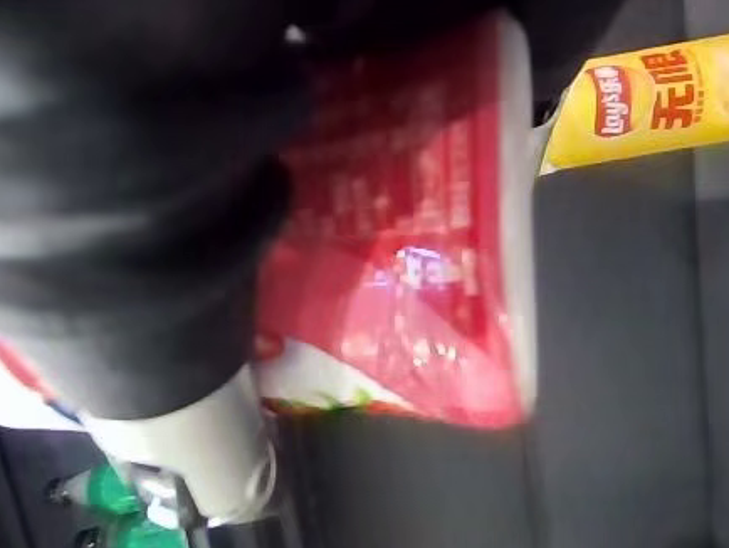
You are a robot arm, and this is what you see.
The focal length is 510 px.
> quick q: the spot at (442, 526) under 75 centimetres from the cam? Reply YES or NO.
YES.
> The spot at (580, 110) to the spot at (570, 432), how far (cm)? Leave out the unit.
33.0
> At what distance from the camera does the spot at (570, 432) appear (cm)? Leave out the unit.
51.8
> camera to the spot at (556, 474) distance pls
[cm] Leave out the unit.
52.0
> How far is the spot at (645, 340) from me, looking through this camera (cm)? Leave out the unit.
51.5
> how much farther is the spot at (580, 110) compared to the spot at (46, 212)
[cm] Leave out the unit.
27.2
> what depth is the spot at (217, 232) at
[cm] Leave out the unit.
6.2
> The spot at (217, 232) is how far from the spot at (46, 212) (cm)? Leave out the unit.
1.9
